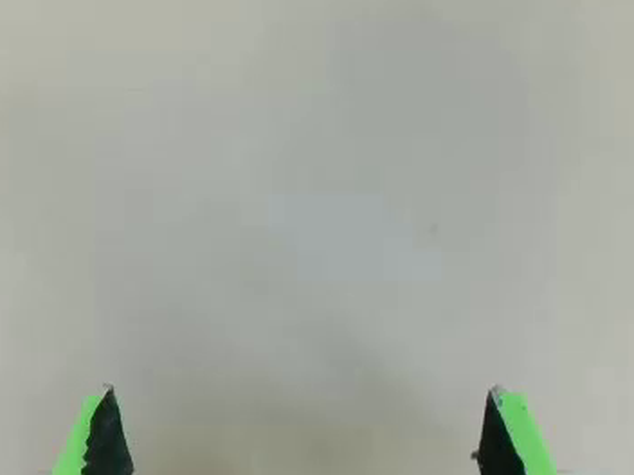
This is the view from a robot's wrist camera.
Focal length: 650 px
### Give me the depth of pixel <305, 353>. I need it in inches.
9.9 in

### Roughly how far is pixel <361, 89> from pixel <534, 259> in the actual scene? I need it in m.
0.104 m

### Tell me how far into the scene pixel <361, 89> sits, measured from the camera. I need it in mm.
270 mm

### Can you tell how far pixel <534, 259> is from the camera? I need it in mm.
273 mm

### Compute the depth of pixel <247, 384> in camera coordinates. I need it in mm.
246 mm

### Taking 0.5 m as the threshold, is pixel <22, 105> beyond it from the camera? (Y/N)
N

